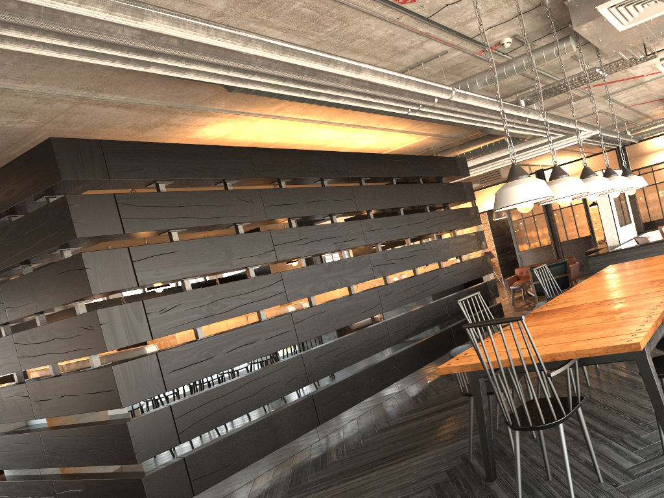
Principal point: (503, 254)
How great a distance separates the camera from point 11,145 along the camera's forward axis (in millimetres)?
4413

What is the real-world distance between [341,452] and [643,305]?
2805 millimetres

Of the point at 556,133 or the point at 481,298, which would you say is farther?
the point at 556,133

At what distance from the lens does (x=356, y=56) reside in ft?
14.2

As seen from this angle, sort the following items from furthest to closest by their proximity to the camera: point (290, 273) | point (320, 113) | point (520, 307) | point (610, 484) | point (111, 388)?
point (520, 307), point (320, 113), point (290, 273), point (111, 388), point (610, 484)

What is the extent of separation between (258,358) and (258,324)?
0.28m

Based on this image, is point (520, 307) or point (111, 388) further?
point (520, 307)

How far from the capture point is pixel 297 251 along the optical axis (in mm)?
5104

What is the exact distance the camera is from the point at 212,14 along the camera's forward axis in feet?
10.5

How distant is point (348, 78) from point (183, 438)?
9.24 feet

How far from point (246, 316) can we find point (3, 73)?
114 inches

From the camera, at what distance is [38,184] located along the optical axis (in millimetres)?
3643

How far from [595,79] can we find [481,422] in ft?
14.2

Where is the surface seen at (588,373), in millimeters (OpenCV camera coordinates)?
(790, 1094, 4972)

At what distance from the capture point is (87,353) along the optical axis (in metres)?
3.66

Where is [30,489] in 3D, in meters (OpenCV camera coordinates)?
(-3.76, 1.88, 4.31)

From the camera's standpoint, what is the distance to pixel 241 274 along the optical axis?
34.5ft

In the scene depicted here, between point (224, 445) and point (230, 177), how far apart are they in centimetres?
219

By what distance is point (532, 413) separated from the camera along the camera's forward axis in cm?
285

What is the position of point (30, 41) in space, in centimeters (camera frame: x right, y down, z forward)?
(-210, -94, 239)

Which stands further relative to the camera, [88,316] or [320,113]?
[320,113]

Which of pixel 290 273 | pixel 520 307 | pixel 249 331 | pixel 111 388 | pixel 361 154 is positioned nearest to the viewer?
pixel 111 388

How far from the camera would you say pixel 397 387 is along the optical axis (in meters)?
6.03
